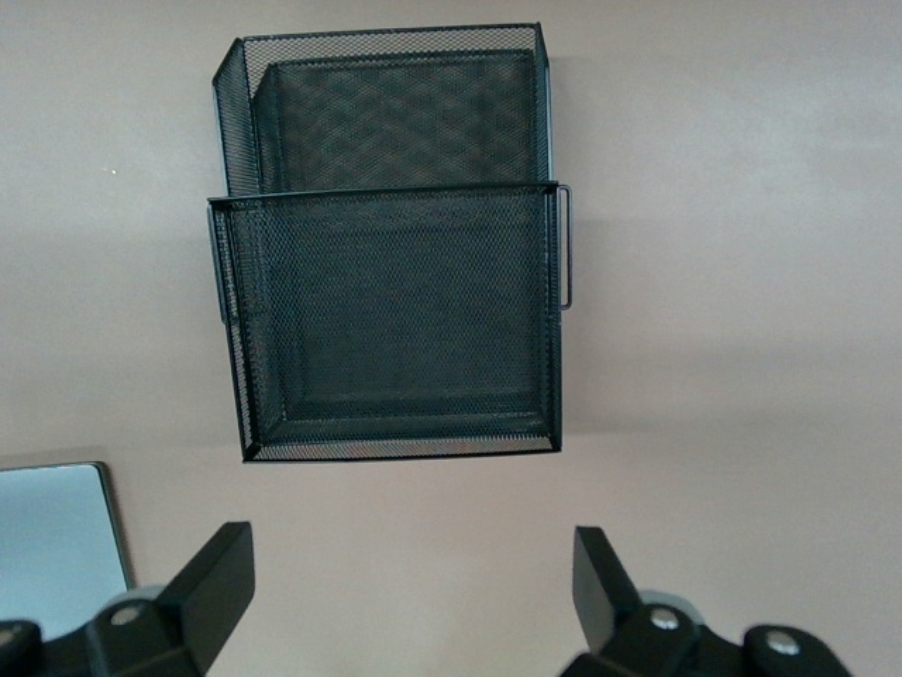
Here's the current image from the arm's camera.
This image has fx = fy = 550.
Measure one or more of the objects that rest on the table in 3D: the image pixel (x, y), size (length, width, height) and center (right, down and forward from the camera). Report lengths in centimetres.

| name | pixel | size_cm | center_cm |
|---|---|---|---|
| black mesh metal basket | [424, 322] | [25.2, 20.7, 14.4] | [-4.3, -2.0, 47.6] |

